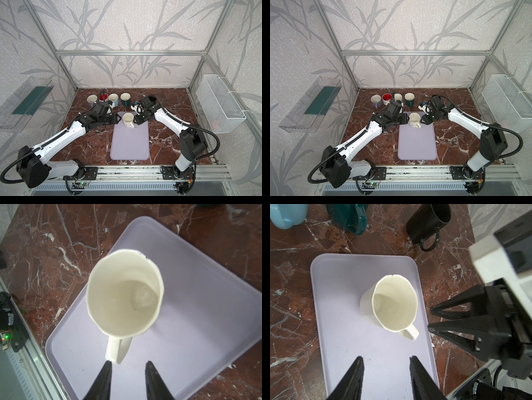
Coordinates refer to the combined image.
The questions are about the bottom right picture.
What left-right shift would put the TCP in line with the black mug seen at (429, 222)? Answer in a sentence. The horizontal offset in the image from the tool tip to the black mug seen at (429, 222) is 4.5 inches to the right.
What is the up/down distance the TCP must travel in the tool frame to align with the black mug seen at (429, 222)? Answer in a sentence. To line the gripper up with the black mug seen at (429, 222) in its own frame, it must move 4.6 inches up.
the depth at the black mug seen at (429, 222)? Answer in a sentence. The camera depth at the black mug seen at (429, 222) is 11.8 inches.
